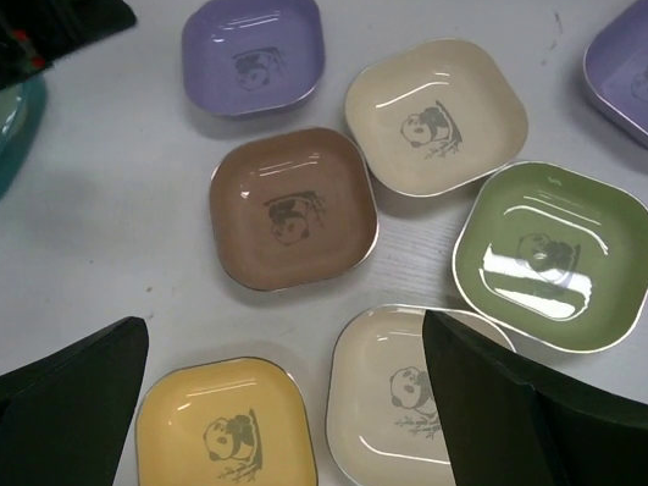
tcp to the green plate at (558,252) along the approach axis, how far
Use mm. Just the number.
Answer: 187
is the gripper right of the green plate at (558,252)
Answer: No.
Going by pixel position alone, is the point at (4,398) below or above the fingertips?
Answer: Below.
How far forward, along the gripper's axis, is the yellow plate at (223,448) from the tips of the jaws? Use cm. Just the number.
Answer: 5.8
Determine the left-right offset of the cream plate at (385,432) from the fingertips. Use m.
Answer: 0.074 to the right
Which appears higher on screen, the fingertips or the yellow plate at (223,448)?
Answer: The fingertips.
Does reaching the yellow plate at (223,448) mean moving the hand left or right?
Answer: left
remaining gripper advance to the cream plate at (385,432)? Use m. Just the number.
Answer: 0.064
